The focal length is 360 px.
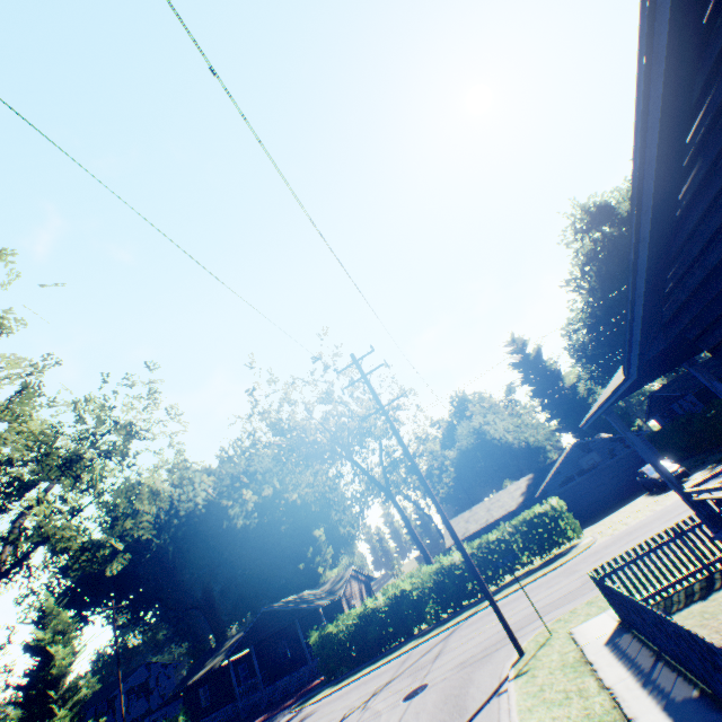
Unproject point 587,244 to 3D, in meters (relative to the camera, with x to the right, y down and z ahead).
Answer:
(34.21, -17.66, 54.59)

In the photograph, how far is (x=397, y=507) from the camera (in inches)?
1537

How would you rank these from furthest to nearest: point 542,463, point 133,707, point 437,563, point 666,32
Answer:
point 542,463
point 133,707
point 437,563
point 666,32

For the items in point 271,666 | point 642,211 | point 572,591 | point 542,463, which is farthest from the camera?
point 542,463

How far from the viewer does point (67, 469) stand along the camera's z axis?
57.7ft

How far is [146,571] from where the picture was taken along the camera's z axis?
168ft

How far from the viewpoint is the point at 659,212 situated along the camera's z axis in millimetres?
4578

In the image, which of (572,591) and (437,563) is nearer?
(572,591)

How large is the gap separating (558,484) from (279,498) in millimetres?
43716

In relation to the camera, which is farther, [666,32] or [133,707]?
[133,707]

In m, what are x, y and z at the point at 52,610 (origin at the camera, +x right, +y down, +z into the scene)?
(-33.33, 27.00, 39.00)

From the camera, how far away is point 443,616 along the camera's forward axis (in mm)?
23891

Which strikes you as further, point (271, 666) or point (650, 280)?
point (271, 666)

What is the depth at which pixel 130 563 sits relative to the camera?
178 feet

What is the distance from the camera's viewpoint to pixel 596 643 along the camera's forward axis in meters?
8.97

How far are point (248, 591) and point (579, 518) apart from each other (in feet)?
168

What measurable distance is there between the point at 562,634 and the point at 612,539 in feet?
36.5

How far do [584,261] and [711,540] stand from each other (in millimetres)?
55384

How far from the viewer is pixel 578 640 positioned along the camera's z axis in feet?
31.8

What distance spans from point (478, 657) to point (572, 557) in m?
10.1

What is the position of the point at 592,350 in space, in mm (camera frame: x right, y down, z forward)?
(34136, -1578, 53156)

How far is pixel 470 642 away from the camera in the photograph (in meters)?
15.3

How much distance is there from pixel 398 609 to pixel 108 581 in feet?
173
